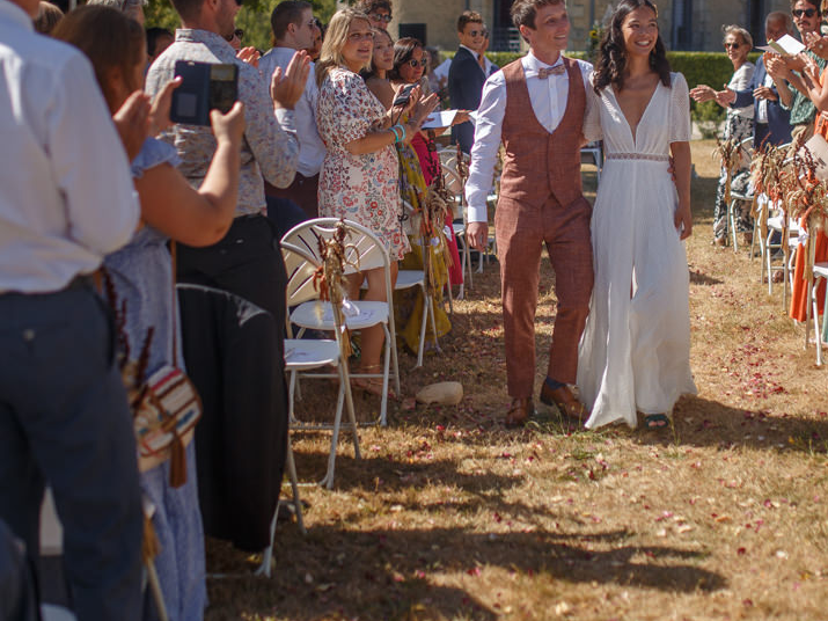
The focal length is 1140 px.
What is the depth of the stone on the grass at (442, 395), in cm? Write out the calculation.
Edge pixels: (415, 394), (463, 394)
Actual span ≈ 25.0 cm
Span in pixels = 463 − 415 = 48 px
Distance = focal length × actual span / span in pixels = 1140 × 25.0 / 48 = 593.8 cm
